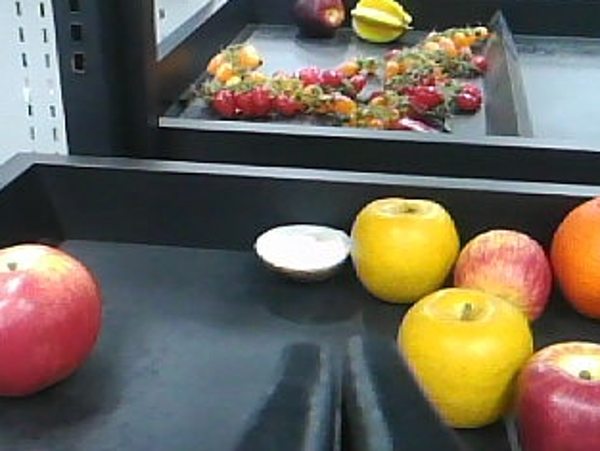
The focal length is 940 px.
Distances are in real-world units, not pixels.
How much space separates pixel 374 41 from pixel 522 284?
2.801ft

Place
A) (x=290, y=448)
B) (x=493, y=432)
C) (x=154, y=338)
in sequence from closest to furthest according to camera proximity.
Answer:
(x=290, y=448) → (x=493, y=432) → (x=154, y=338)

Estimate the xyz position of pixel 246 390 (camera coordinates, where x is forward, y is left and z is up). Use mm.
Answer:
(620, 35, -106)

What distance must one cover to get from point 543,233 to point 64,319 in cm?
38.2

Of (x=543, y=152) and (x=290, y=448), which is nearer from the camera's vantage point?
(x=290, y=448)

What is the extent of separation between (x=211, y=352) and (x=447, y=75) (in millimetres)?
721

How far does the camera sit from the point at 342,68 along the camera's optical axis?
4.163ft

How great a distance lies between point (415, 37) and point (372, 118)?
0.448m

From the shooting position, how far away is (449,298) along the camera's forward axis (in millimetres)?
588

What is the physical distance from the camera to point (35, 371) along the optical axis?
23.09 inches

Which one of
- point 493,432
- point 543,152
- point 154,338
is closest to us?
point 493,432

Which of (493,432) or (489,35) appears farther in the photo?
(489,35)

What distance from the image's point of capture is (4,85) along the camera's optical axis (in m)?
1.959

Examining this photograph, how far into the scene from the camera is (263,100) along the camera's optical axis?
1.112m

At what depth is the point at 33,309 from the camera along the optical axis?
1.895 feet

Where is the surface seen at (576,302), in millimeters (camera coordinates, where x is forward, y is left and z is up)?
(691, -202, -56)

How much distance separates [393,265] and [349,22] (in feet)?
2.977

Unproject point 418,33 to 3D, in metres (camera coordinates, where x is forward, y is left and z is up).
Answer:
(1.474, -0.187, 0.304)

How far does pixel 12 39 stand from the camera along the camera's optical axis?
186.6cm

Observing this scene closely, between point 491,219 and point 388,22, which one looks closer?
point 491,219

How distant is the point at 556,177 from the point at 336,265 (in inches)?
9.95

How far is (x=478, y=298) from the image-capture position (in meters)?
0.589

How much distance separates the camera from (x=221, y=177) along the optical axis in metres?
0.784
